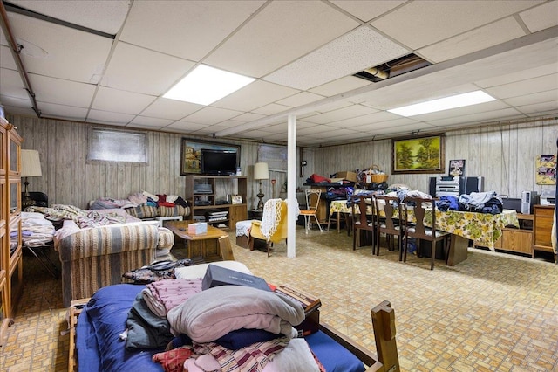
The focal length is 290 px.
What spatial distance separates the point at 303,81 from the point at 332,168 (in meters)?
5.44

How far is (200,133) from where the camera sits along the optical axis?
252 inches

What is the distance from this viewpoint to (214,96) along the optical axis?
143 inches

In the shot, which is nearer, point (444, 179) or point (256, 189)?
point (444, 179)

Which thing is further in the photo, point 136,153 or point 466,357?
point 136,153

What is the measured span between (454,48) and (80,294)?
3930mm

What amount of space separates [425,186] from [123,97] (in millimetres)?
5828

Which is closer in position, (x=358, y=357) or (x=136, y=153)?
(x=358, y=357)

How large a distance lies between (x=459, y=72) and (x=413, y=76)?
0.39 meters

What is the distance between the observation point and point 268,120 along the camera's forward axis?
495 centimetres

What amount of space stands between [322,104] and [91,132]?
14.5 feet

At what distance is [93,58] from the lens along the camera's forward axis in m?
2.47

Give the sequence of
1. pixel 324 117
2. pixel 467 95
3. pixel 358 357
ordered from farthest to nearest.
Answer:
pixel 324 117 > pixel 467 95 > pixel 358 357

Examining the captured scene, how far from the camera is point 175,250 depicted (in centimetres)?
474

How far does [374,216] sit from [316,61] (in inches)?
115

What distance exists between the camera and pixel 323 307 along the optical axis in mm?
2645

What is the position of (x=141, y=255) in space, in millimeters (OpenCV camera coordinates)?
(-1437, 725, 2982)

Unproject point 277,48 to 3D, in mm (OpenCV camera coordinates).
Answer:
(-10, -1093, 2270)

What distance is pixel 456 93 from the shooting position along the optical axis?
3480 millimetres

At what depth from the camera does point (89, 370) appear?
1.28 metres

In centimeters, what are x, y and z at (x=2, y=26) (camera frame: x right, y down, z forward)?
(-181, -104, 186)

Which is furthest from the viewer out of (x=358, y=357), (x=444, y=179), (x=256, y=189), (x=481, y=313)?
(x=256, y=189)

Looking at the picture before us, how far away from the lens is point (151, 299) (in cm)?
139
